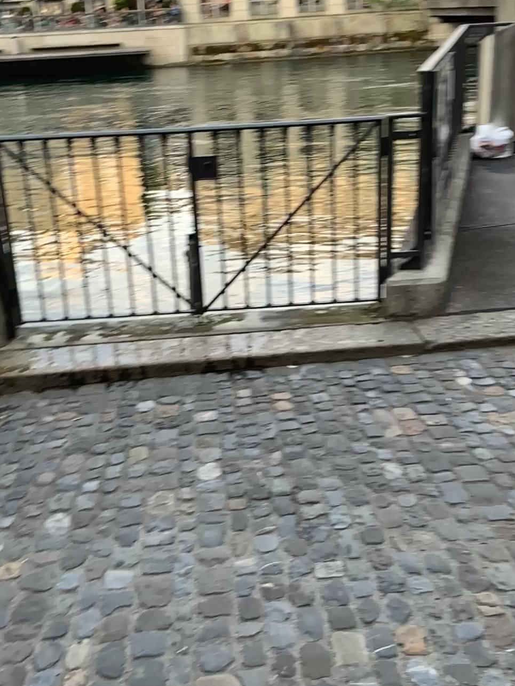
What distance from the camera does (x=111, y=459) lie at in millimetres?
3274

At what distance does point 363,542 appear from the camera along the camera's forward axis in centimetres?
261

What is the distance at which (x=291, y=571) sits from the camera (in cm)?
250

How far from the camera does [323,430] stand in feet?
11.1

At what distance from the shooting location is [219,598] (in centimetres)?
239

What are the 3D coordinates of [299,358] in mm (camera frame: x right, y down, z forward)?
(203, 76, 4156)

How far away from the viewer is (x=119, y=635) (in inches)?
89.1

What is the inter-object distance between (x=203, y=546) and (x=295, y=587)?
0.36 metres

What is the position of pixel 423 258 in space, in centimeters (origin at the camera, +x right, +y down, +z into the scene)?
(90, -46, 465)

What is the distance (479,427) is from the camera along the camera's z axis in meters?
3.32

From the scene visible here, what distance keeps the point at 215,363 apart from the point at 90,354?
62 centimetres

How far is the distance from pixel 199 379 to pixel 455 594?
6.39ft

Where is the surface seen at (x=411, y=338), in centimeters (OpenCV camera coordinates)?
(76, -2, 423)

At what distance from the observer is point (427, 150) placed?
4.51 metres

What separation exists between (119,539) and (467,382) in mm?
1747

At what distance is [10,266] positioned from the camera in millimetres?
4445
